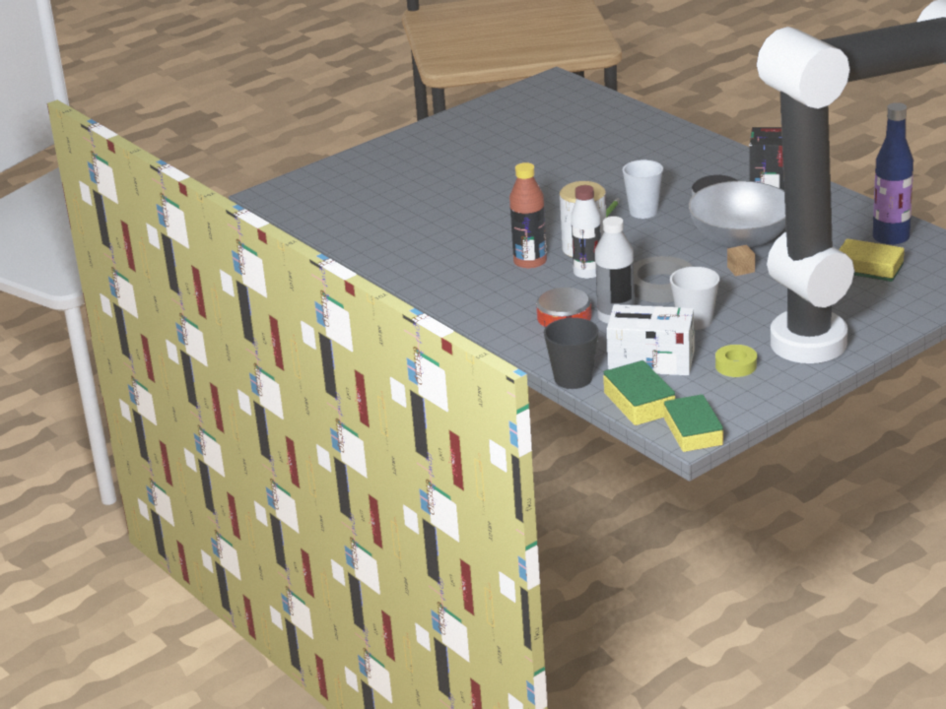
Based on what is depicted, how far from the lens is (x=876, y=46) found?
286.8 cm

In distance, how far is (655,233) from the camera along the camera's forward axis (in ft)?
11.219

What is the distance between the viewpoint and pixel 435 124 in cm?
384.1

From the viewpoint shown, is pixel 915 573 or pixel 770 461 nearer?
pixel 915 573

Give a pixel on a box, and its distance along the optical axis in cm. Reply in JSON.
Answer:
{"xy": [651, 338], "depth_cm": 301.6}

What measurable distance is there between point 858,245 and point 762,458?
0.738 meters

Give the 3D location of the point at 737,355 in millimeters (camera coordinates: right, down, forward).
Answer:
(394, 2, 3061)

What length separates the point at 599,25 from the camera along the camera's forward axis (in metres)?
4.588

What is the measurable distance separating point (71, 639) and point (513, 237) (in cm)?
105.7

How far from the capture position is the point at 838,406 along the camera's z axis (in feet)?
13.281

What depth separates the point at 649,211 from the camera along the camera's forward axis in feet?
11.357

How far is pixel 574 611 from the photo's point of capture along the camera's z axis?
355.7 centimetres

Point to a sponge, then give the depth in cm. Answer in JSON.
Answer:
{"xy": [638, 391], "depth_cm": 294.0}

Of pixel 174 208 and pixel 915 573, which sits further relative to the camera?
pixel 915 573

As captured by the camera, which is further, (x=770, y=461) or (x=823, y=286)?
(x=770, y=461)

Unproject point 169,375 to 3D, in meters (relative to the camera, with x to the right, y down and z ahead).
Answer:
(-0.497, 0.035, 3.374)

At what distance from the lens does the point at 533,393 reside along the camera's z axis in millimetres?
4161

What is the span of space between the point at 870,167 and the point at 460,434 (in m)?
2.486

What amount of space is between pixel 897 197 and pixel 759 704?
2.776 feet
